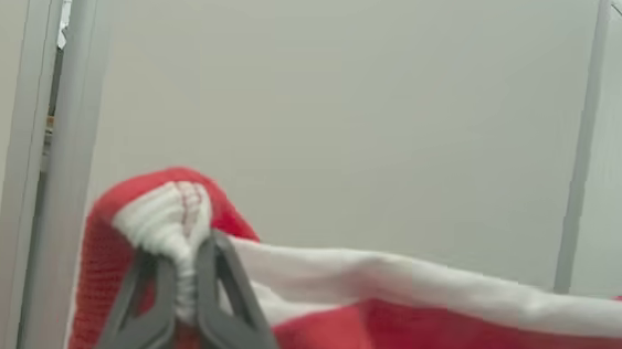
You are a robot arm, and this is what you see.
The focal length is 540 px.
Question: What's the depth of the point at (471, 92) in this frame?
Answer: approx. 0.902m

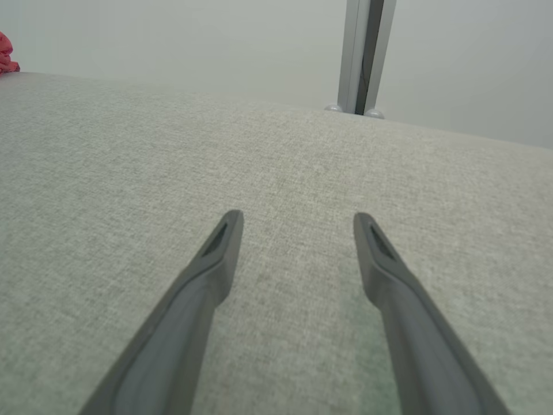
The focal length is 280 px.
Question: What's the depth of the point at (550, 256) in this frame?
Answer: approx. 0.110m

